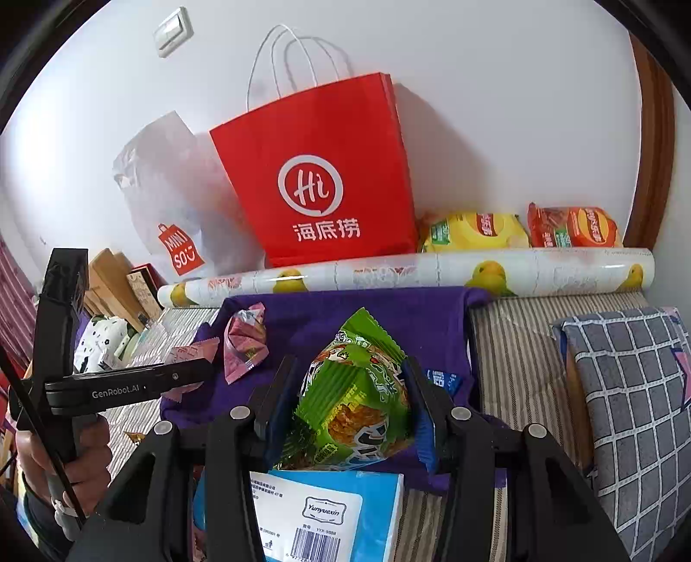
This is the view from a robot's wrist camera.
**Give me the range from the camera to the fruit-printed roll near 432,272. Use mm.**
293 millimetres

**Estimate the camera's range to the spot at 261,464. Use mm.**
60 millimetres

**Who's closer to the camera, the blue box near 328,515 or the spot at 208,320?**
the blue box near 328,515

